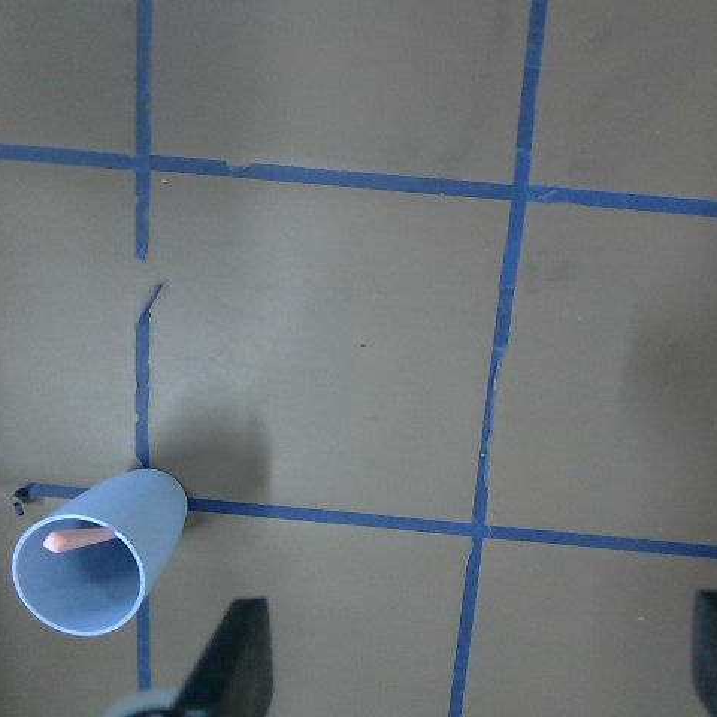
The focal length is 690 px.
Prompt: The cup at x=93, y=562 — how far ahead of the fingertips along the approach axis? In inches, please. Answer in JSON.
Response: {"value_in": 11.5}

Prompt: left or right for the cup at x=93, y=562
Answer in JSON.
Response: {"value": "left"}

